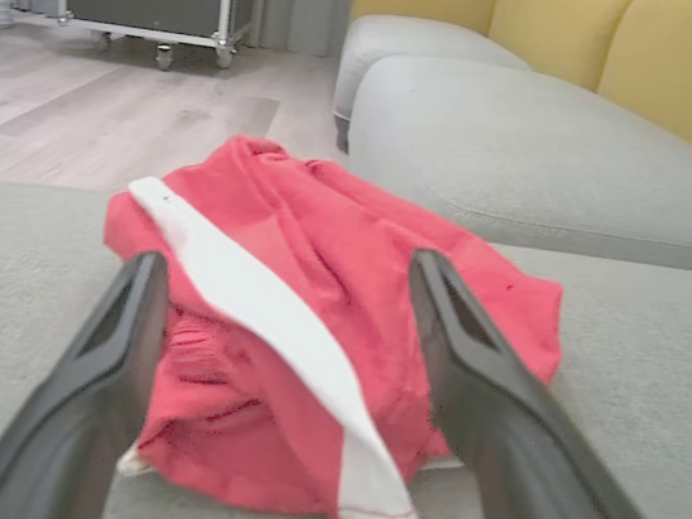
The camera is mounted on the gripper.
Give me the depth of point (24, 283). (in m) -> It's roughly 0.333 meters from the lens.
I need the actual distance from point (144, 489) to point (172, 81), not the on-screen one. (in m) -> roughly 2.333 meters
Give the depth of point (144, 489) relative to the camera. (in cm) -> Roughly 21.9 centimeters.
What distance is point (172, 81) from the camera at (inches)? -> 91.9 inches.
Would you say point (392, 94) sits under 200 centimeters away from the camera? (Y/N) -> Y
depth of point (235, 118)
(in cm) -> It's 201.3 centimeters away.
